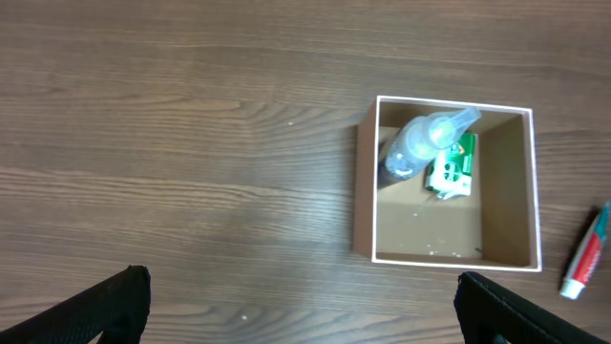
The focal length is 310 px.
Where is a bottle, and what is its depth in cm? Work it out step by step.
Location: (431, 132)
Opposite edges: (407, 124), (434, 156)
Size in the image = sqrt((434 - 407)^2 + (156 - 124)^2) = 42 px
Real size ≈ 4.3 cm
Distance from the camera = focal length * real size / size in the image = 310 * 4.3 / 42 = 31.7 cm
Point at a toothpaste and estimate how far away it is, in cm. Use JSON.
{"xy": [586, 258], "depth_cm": 42.2}
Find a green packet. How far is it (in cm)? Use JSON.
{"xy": [451, 167], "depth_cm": 41.8}
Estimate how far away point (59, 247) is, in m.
0.41
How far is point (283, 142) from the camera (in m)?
0.45
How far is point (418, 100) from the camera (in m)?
0.36
